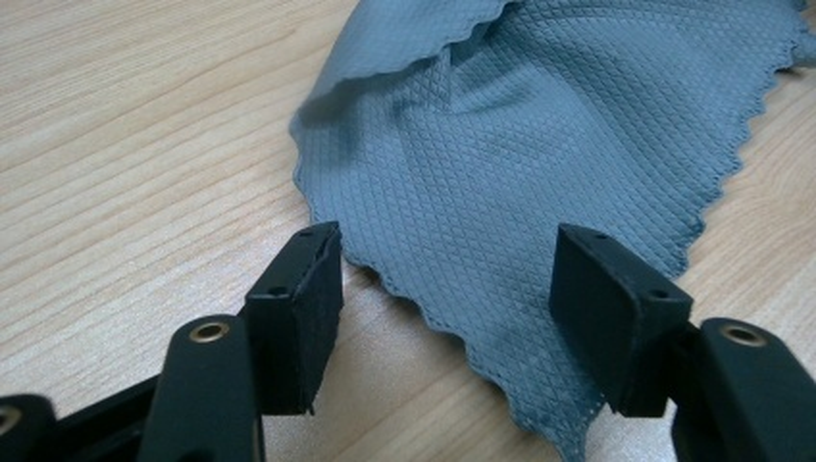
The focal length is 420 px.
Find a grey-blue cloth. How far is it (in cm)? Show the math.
Location: (503, 120)
Endpoints: (342, 31), (696, 238)
Size in pixels = sqrt((696 - 342)**2 + (238 - 31)**2) = 410 px
Actual size ~ 11.7 cm
Distance from the camera = focal length * actual size / size in pixels = 420 * 11.7 / 410 = 12.0 cm
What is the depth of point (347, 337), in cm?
10.4
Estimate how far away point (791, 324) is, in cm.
10.6
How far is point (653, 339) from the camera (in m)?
0.066
